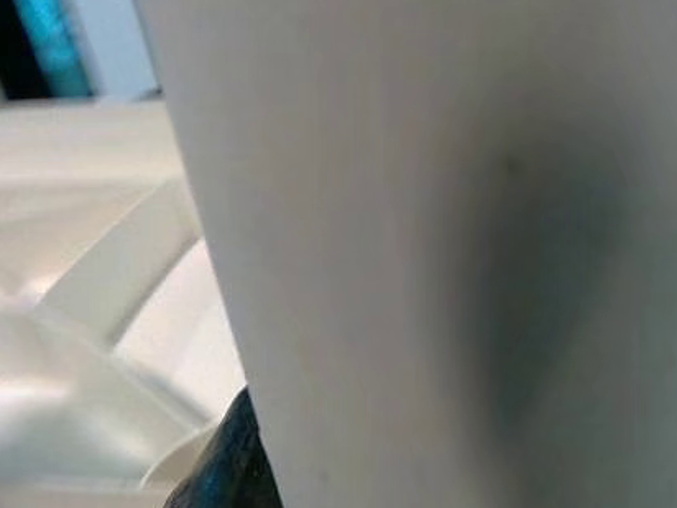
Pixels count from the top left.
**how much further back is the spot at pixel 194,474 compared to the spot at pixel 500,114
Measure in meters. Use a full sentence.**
Relative to the spot at pixel 500,114, the spot at pixel 194,474 is further back by 0.021 m.

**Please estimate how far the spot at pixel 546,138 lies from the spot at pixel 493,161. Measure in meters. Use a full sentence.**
From the spot at pixel 546,138 to the spot at pixel 493,161 it is 0.004 m.

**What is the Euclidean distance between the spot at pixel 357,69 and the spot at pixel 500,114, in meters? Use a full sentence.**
As the crow flies, the spot at pixel 357,69 to the spot at pixel 500,114 is 0.010 m.

